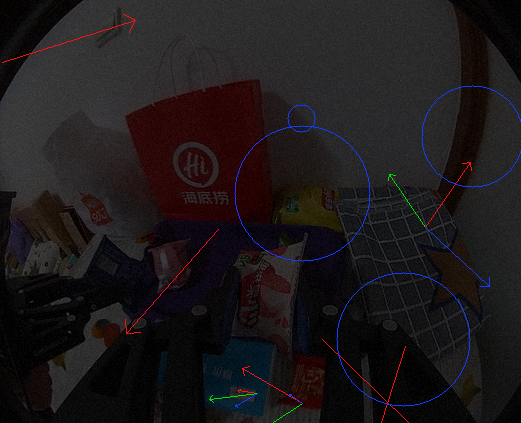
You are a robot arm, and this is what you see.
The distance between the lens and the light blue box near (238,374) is 16 centimetres.
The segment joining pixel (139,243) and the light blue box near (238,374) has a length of 37 centimetres.
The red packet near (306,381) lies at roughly 17 centimetres from the camera.
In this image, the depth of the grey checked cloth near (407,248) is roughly 29 centimetres.
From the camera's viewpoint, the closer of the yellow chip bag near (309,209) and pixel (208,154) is pixel (208,154).
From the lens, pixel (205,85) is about 30 centimetres away.
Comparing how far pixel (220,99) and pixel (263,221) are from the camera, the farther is pixel (263,221).
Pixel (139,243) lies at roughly 40 centimetres from the camera.
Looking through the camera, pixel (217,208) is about 36 centimetres away.
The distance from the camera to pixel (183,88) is 30 centimetres.
